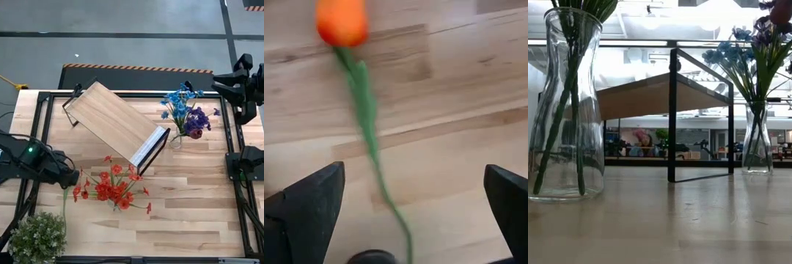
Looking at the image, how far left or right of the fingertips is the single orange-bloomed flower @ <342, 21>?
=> Left by 4.3 cm
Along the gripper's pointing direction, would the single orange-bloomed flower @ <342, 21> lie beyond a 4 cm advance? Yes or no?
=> Yes
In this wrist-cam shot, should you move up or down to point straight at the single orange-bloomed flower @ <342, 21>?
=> Up
